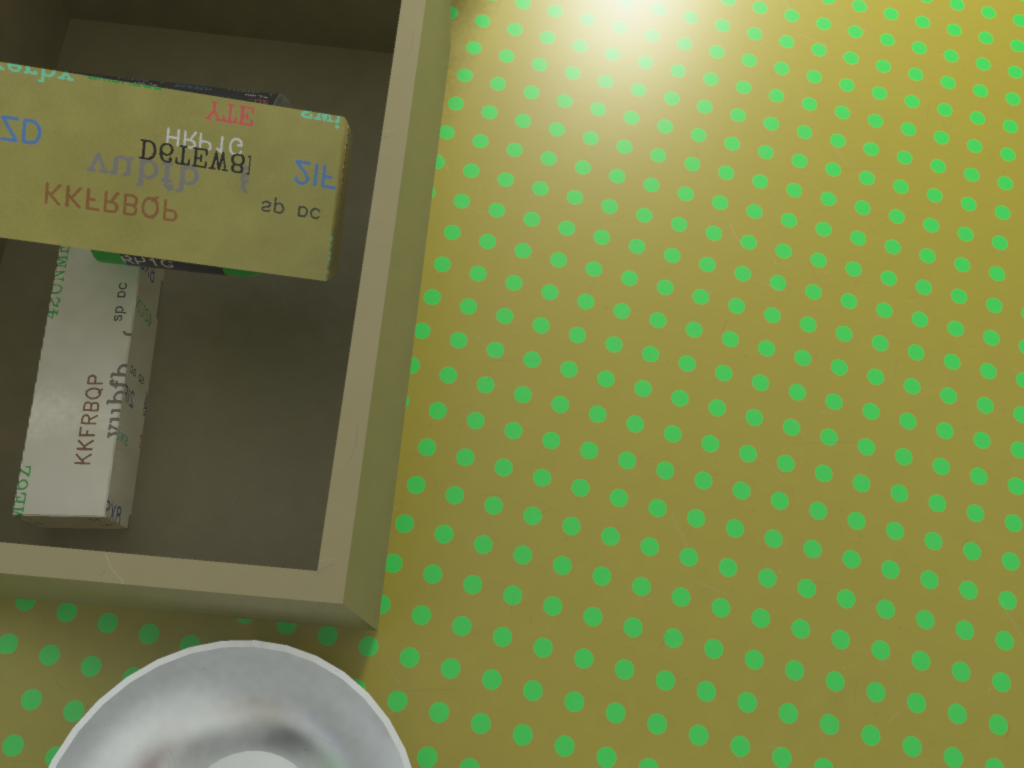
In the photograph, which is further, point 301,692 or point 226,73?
point 226,73

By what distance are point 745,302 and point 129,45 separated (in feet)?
1.415

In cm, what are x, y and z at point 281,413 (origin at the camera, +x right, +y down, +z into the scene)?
(-13.3, 1.7, 53.1)

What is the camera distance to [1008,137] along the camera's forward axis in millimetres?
626

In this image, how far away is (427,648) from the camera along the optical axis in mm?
498

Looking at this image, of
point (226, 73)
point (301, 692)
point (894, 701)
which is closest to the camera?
point (301, 692)

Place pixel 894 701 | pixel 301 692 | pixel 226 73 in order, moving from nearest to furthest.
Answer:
pixel 301 692
pixel 894 701
pixel 226 73

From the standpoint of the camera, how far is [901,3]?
656mm

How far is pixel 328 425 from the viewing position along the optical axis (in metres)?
0.531

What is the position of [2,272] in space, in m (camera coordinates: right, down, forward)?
(-0.303, -0.066, 0.547)

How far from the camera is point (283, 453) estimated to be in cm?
52.4

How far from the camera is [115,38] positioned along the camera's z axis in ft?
1.977

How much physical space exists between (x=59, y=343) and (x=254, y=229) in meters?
0.163

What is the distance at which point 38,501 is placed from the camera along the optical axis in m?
0.469

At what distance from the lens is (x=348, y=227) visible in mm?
571

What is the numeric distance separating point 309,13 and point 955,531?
504 millimetres

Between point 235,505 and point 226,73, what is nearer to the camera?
point 235,505

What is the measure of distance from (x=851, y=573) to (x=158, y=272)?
438mm

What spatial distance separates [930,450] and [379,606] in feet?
1.104

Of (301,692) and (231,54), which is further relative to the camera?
(231,54)

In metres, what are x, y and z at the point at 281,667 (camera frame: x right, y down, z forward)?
(-0.115, 0.141, 0.458)

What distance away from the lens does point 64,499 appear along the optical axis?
1.541 ft

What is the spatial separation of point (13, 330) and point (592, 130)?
37.6cm
